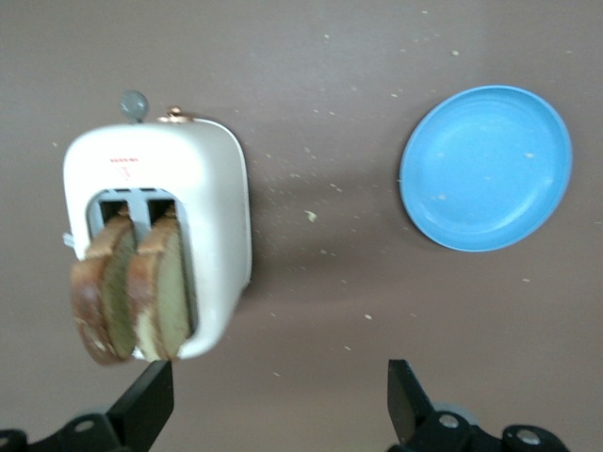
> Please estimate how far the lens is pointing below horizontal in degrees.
74°
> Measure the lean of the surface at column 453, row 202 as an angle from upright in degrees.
88°
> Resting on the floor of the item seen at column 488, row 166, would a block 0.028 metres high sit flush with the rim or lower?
no
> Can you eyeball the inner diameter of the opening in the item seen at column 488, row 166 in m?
0.191 metres
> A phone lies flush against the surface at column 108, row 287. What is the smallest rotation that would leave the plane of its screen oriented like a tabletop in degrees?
89°
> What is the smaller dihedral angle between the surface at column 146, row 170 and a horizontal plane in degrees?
1°
